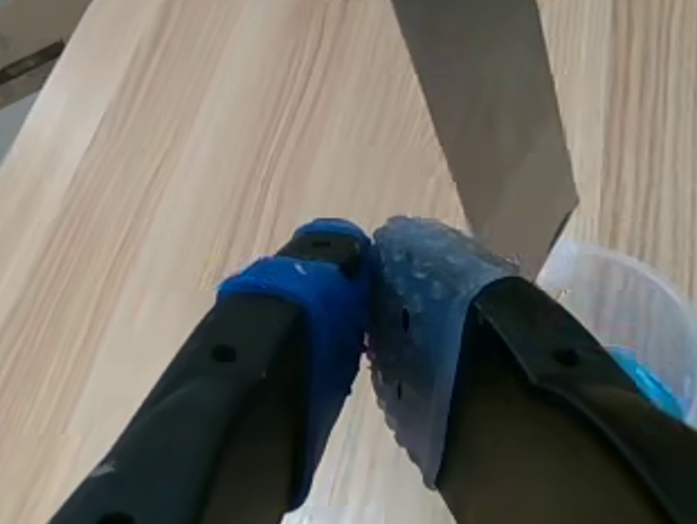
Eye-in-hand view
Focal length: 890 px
From where the picture was taken, the spot at x=376, y=178 is about 467 mm away.
Relative to the camera, the spot at x=419, y=30 sits at a depth of 150 mm.
The spot at x=560, y=77 lies at roughly 464 mm from the camera.
